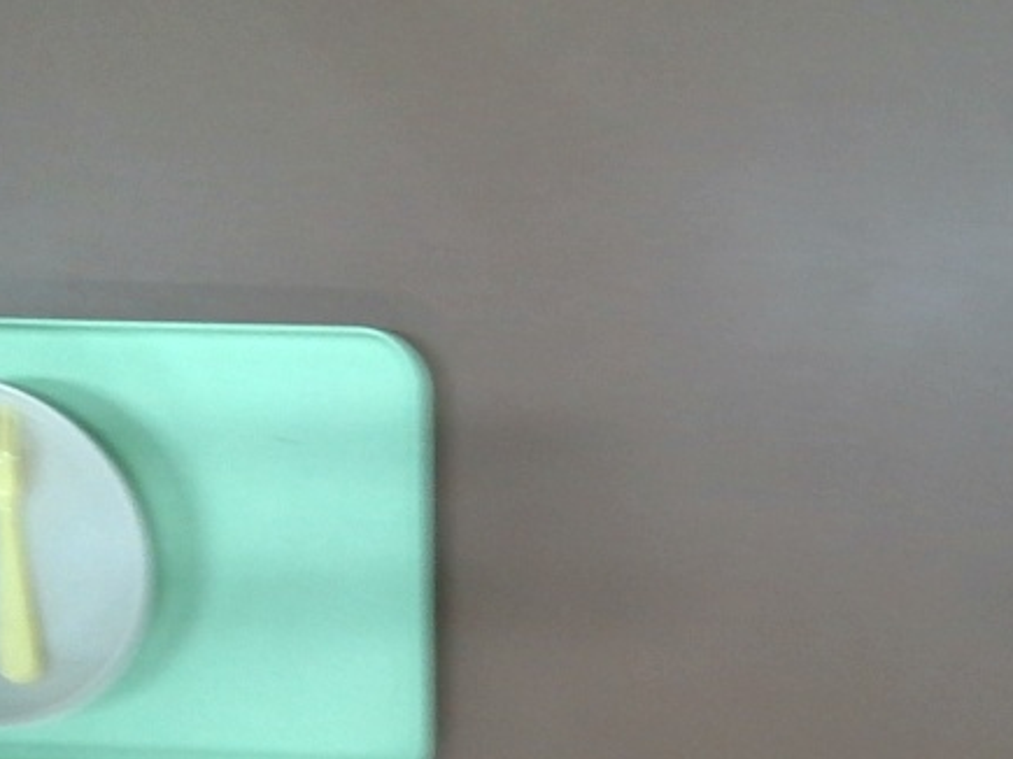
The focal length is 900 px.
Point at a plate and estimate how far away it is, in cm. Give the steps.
Pixel: (84, 527)
Edge pixels: (17, 389), (17, 722)
Size in the image = 722 − 389 = 333 px
Real size ≈ 18.7 cm
Distance = focal length × real size ÷ size in the image = 900 × 18.7 ÷ 333 = 50.5 cm
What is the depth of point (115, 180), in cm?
47.5
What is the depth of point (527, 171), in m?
0.469
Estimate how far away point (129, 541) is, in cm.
50.2
